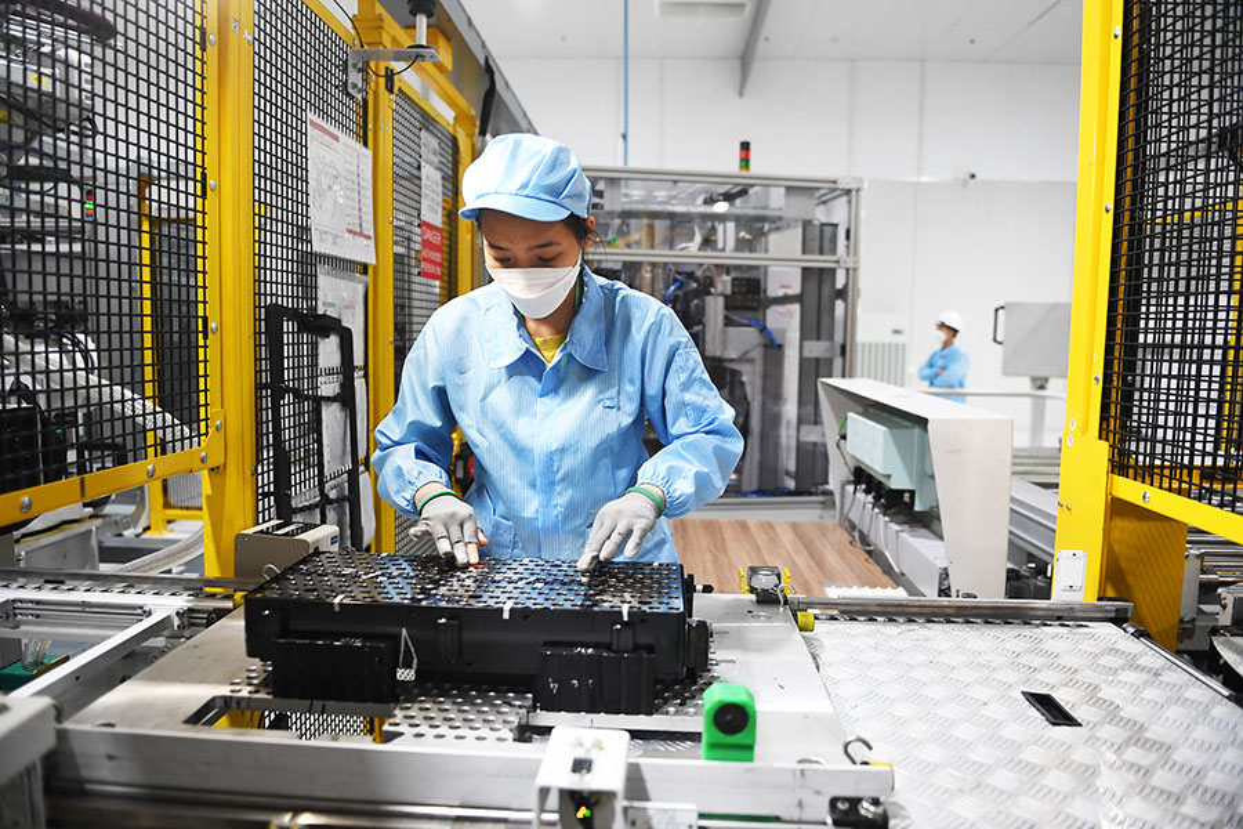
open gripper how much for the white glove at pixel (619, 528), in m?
Maybe 0.087 m.
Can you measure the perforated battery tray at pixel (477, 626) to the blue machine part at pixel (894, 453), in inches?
Estimated: 80.6 in.
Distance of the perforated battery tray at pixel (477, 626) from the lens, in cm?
I'd say 109.6 cm.
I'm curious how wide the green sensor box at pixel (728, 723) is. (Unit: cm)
I'd say 5.4 cm.
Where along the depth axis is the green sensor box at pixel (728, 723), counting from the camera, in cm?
Around 95.4 cm.
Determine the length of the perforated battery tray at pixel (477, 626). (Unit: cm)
It measures roughly 55.5 cm.
